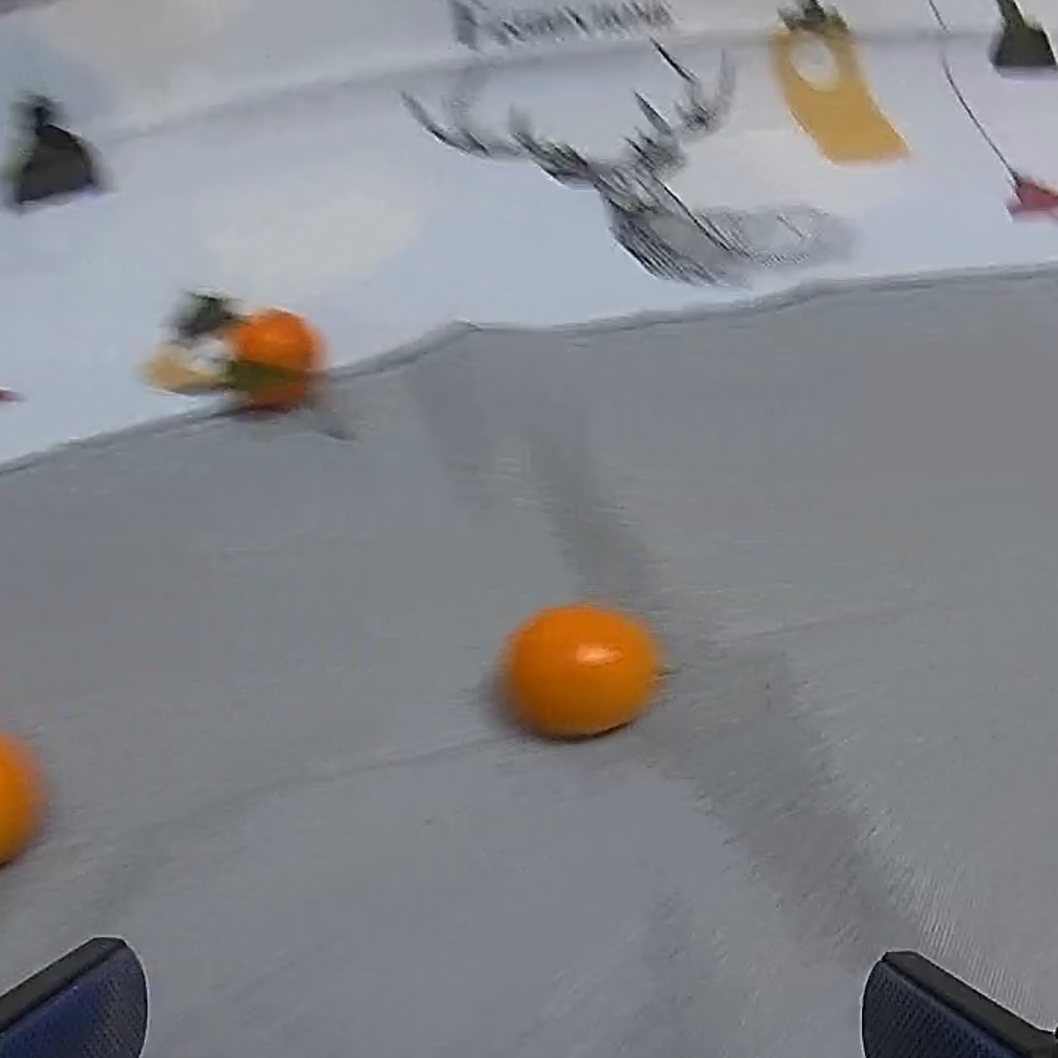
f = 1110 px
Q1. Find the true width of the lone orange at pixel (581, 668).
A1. about 4.5 centimetres

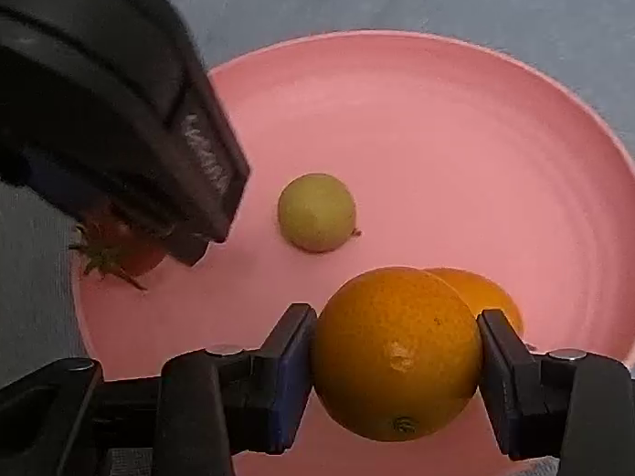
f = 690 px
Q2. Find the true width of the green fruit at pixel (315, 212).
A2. about 2.7 centimetres

